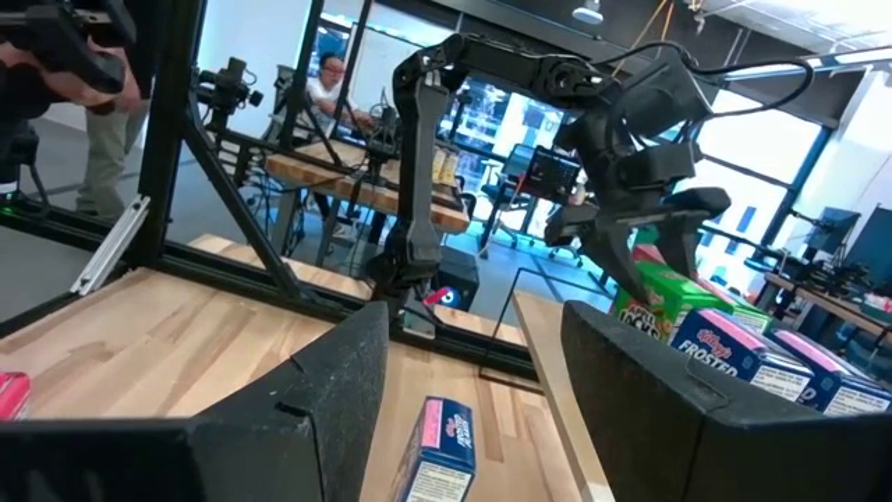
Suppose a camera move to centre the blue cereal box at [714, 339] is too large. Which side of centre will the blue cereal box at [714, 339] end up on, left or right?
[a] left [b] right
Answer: [a] left
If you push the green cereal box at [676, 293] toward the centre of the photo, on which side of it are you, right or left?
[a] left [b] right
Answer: [b] right
